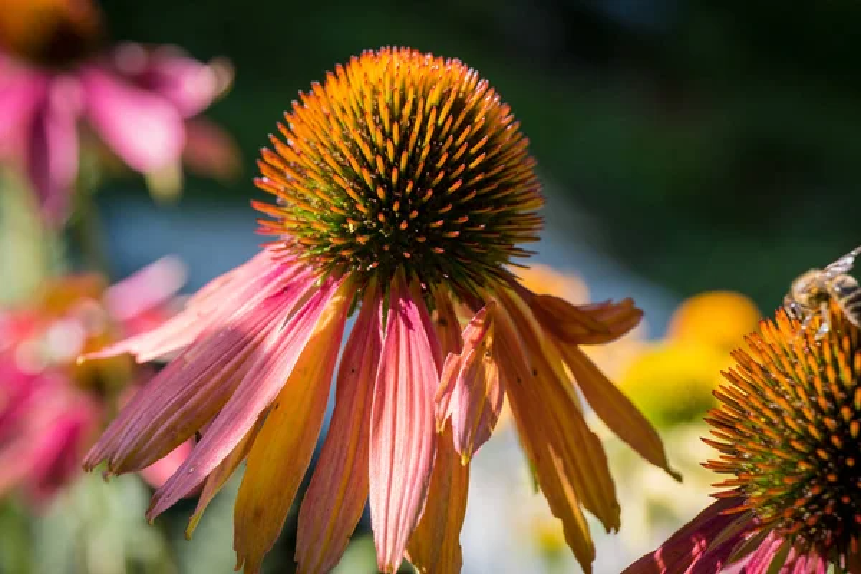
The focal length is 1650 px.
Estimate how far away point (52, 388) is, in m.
0.29
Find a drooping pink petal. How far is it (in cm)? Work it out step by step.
Pixel: (248, 399)
Edges: (151, 517), (337, 281)
Size in pixels = sqrt((337 - 151)^2 + (517 - 281)^2) = 300 px
True size: about 3.5 cm
Depth = focal length * true size / size in pixels = 1650 * 3.5 / 300 = 19.2 cm
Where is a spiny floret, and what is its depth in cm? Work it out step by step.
Pixel: (401, 172)
Edges: (263, 155), (538, 190)
Size in pixels = sqrt((538 - 263)^2 + (190 - 155)^2) = 277 px
True size: about 3.6 cm
Depth = focal length * true size / size in pixels = 1650 * 3.6 / 277 = 21.4 cm
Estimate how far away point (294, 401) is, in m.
0.20
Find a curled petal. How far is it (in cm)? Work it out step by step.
Pixel: (554, 412)
Edges: (500, 294), (609, 530)
Size in pixels = sqrt((609 - 500)^2 + (530 - 294)^2) = 260 px
True size: about 3.2 cm
Depth = focal length * true size / size in pixels = 1650 * 3.2 / 260 = 20.3 cm
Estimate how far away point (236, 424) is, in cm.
18.7
